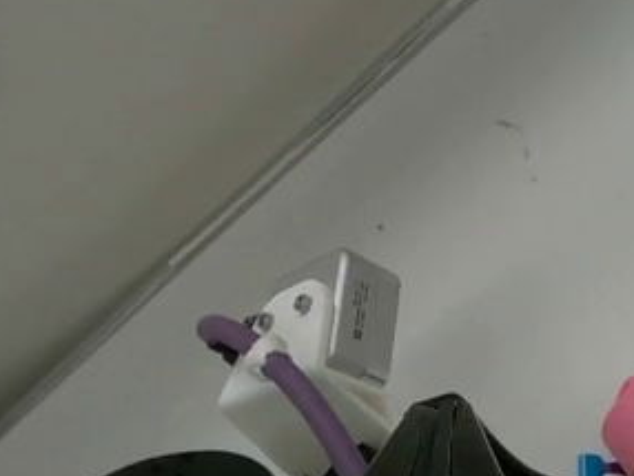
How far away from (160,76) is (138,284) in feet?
0.715

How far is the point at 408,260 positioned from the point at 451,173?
0.062 metres

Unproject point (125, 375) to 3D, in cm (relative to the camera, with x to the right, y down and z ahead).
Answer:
(-14.8, 10.9, 71.8)

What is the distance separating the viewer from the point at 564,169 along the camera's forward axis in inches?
19.25

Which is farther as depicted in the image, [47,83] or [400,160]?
[47,83]

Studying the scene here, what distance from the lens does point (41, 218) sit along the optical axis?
0.726m

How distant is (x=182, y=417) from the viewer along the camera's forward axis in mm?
639

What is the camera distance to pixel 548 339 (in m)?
0.444

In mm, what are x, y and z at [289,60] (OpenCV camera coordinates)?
(-18, -130, 674)

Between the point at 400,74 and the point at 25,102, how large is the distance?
0.843ft

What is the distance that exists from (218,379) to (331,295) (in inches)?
14.95

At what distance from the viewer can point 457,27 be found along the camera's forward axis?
2.025 ft

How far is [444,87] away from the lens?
23.49 inches

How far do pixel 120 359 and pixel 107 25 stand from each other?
0.263 m

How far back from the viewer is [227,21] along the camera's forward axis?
0.639m

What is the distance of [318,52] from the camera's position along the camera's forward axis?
676 millimetres

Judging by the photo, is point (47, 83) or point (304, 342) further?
point (47, 83)

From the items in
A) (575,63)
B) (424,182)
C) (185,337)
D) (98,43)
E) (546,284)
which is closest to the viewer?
(546,284)

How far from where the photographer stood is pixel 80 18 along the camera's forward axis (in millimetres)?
613

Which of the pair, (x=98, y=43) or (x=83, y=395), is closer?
(x=98, y=43)

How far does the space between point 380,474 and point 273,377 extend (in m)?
0.139

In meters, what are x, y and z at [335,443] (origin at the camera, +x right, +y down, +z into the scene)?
(0.005, 0.051, 0.215)

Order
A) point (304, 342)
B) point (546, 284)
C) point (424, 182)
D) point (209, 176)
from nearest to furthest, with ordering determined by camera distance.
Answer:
point (304, 342)
point (546, 284)
point (424, 182)
point (209, 176)
